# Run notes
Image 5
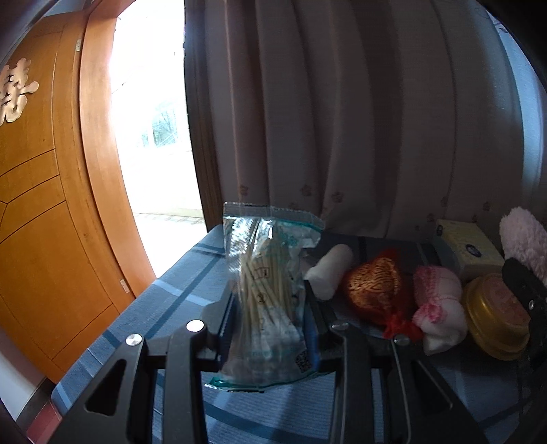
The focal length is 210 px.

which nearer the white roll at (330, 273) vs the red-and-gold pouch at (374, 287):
the red-and-gold pouch
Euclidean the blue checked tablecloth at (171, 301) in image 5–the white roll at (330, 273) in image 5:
0.189 meters
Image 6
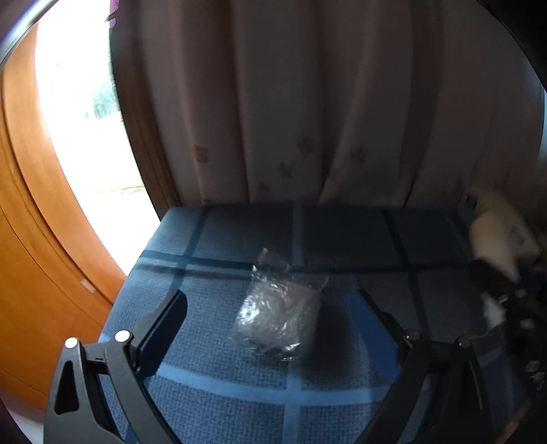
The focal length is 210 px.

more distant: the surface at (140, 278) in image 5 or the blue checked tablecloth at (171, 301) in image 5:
the surface at (140, 278) in image 5
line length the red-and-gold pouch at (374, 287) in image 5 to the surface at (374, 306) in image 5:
0.019 meters
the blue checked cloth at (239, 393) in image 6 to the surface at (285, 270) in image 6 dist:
0.104 meters
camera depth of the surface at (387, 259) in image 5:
0.200 meters
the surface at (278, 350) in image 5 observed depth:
0.079 meters
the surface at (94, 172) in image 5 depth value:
0.740 meters
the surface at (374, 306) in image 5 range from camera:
0.173 meters
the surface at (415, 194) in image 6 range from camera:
0.218 meters
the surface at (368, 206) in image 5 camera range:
0.303 meters
